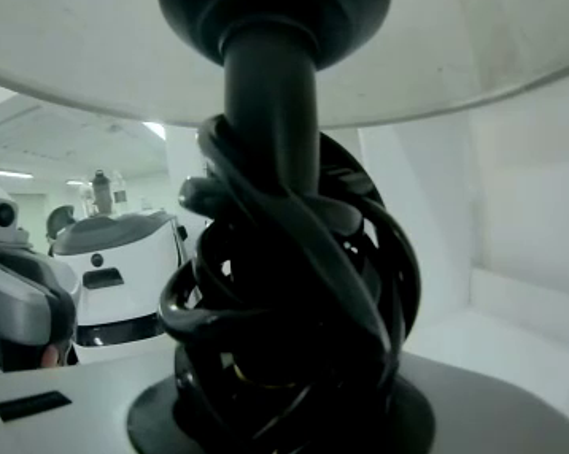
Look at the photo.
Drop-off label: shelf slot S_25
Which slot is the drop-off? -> The drop-off is shelf slot S_25.
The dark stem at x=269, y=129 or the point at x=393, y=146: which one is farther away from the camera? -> The point at x=393, y=146.
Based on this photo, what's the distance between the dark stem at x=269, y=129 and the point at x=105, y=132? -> 398 cm.
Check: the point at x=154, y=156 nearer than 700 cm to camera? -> Yes.
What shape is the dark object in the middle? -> It is a rounded openwork form of twisting, curved strands with a straight post rising from it.
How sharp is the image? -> Somewhat soft and hazy
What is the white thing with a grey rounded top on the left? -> It looks like a white machine or robot body with a grey lid-like top.
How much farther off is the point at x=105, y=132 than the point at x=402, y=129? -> 248 cm.
